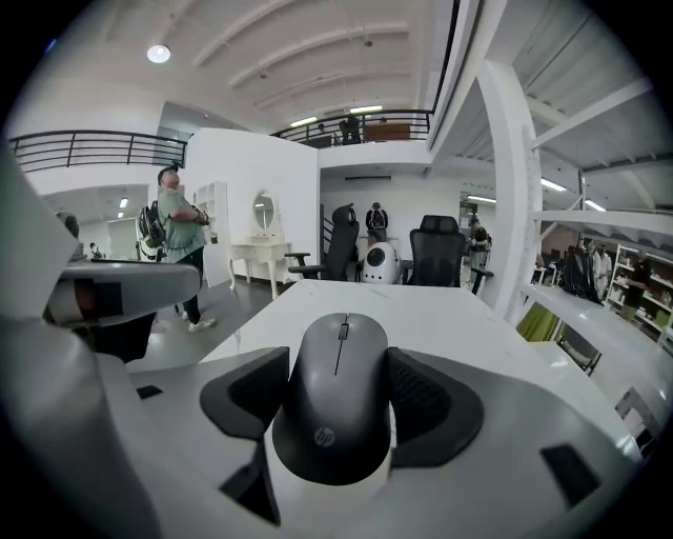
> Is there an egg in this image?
no
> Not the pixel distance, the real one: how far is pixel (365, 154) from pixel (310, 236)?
roughly 2175 mm
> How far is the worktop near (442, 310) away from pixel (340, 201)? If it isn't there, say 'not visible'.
roughly 4237 mm
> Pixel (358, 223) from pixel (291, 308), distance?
roughly 795 mm
